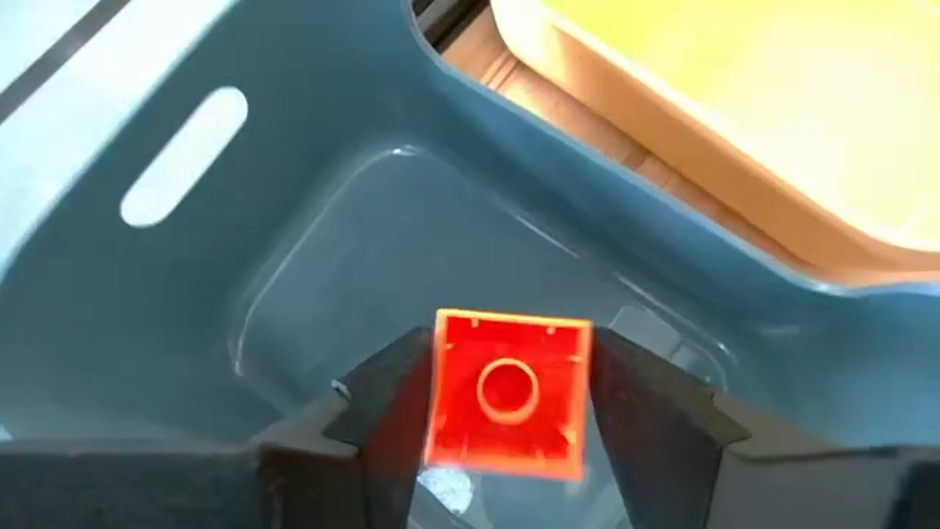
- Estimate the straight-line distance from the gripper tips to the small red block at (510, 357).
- The small red block at (510, 357) is 0.8 cm away.
